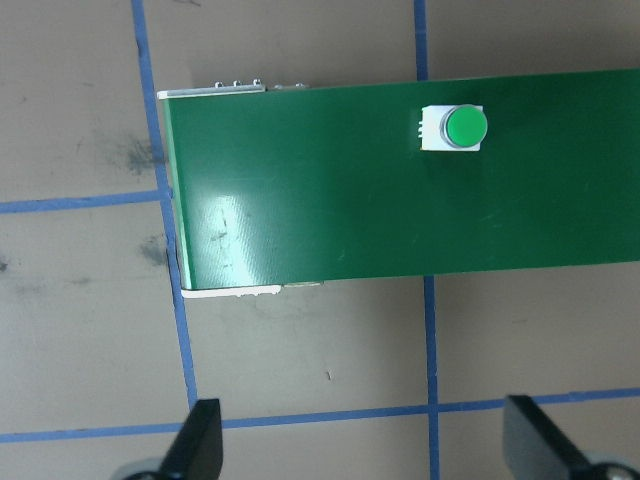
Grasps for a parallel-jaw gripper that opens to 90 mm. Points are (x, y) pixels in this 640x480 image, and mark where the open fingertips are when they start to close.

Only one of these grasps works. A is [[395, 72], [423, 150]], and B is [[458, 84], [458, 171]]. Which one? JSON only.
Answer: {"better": "B", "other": "slips"}

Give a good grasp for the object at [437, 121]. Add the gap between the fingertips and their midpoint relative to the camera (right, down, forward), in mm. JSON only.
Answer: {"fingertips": [[445, 92], [452, 162]], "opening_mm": 50, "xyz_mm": [90, -80, 338]}

